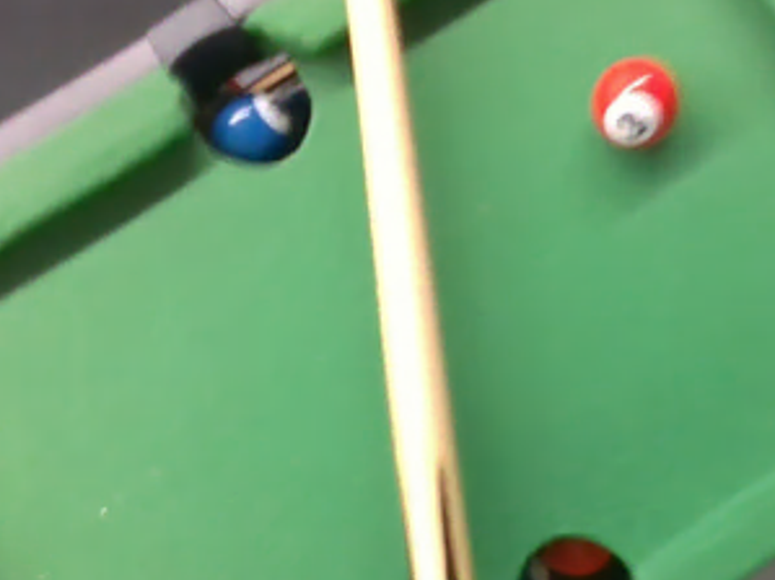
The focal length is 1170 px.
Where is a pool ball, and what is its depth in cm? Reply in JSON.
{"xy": [636, 91], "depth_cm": 32.2}
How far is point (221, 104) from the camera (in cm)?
33.8
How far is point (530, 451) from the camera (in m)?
0.340
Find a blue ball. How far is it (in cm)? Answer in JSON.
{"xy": [255, 133], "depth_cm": 33.9}
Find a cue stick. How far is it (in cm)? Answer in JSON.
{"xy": [410, 340], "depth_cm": 31.5}
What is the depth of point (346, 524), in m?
0.337
